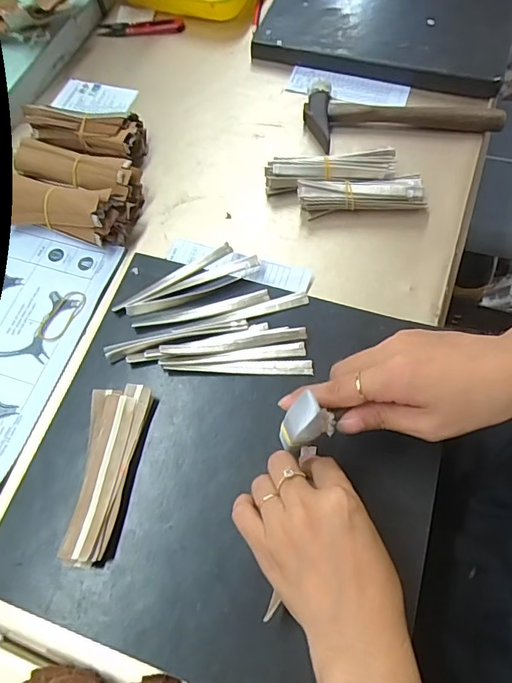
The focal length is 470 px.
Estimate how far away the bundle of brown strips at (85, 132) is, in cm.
52.4
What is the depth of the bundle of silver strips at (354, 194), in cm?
48.0
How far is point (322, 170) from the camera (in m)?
0.476
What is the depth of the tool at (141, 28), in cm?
63.5
